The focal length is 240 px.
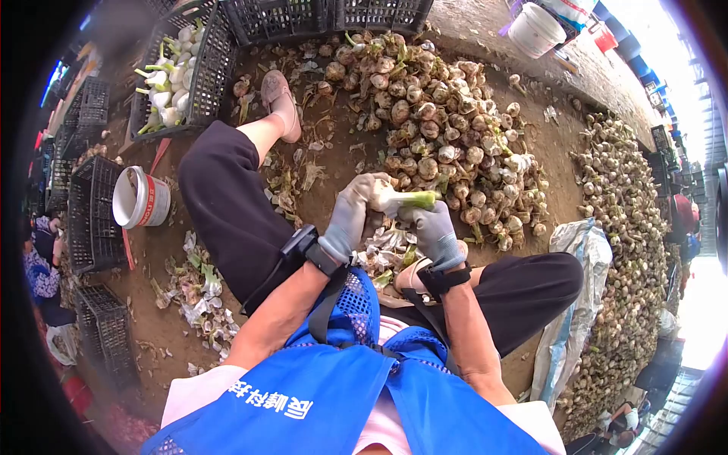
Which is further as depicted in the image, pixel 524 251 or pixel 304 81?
pixel 524 251

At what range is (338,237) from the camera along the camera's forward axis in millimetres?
327

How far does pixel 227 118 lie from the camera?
1.945 ft

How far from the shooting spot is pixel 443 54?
0.684 metres

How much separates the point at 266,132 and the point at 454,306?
0.501m

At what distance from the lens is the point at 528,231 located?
2.400ft

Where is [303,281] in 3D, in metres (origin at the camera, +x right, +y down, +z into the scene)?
(-0.107, 0.081, 0.313)

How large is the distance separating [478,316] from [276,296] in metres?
0.303

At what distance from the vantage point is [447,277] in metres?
0.339

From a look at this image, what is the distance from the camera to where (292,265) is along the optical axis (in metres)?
0.329

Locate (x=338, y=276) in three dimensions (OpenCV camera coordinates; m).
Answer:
(-0.067, 0.085, 0.367)

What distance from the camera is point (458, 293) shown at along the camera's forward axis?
324 millimetres

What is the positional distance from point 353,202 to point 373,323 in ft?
0.564

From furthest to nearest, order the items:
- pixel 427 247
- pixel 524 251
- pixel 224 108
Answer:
pixel 524 251, pixel 224 108, pixel 427 247

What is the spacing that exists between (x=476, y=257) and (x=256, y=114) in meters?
0.828

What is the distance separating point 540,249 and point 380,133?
70.7 centimetres

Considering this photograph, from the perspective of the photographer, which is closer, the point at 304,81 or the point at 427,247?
the point at 427,247

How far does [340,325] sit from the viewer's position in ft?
0.990

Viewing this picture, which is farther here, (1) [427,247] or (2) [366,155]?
(2) [366,155]

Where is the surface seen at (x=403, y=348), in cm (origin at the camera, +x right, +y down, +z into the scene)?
(3.2, 17.2, 29.2)

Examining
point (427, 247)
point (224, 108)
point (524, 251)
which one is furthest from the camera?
point (524, 251)

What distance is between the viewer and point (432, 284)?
1.211 ft

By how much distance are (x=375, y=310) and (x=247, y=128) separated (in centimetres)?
41.6
